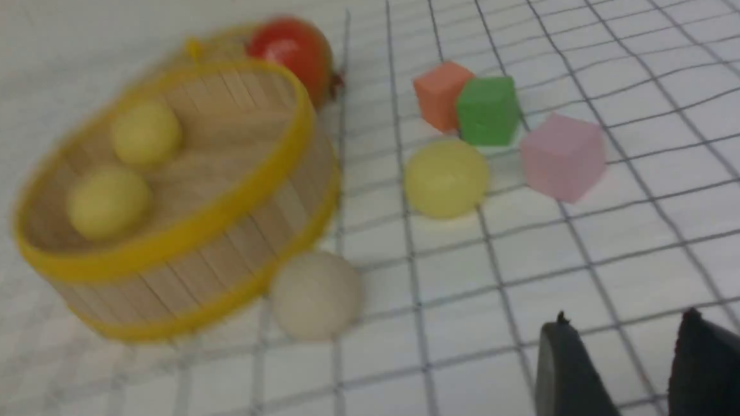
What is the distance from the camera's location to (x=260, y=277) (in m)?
0.374

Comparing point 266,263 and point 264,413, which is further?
point 266,263

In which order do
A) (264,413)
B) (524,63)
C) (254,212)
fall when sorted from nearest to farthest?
(264,413), (254,212), (524,63)

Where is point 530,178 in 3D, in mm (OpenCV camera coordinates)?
(101, -18, 362)

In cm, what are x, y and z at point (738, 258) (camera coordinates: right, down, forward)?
(18.2, 2.5, 27.9)

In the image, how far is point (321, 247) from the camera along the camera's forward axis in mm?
393

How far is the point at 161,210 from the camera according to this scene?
44.7 centimetres

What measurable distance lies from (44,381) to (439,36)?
17.58 inches

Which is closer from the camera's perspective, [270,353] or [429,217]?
[270,353]

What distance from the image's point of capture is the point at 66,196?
47.1 cm

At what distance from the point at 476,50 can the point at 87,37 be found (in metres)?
0.579

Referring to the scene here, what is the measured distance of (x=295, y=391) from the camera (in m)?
0.312

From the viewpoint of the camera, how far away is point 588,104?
16.53 inches

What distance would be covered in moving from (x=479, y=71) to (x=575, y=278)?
25.7 centimetres

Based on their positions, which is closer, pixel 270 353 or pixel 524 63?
pixel 270 353

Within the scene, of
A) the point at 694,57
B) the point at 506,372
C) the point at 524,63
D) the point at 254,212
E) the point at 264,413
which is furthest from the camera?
the point at 524,63

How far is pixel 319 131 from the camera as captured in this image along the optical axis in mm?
415

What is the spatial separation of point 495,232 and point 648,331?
0.355 feet

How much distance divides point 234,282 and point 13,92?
2.142ft

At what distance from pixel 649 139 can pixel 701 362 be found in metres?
0.312

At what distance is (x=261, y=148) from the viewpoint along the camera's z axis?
1.508 feet

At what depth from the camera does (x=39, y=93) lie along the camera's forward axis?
79.6 cm

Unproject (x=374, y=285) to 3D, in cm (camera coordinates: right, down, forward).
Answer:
(0.3, 4.7, 34.9)
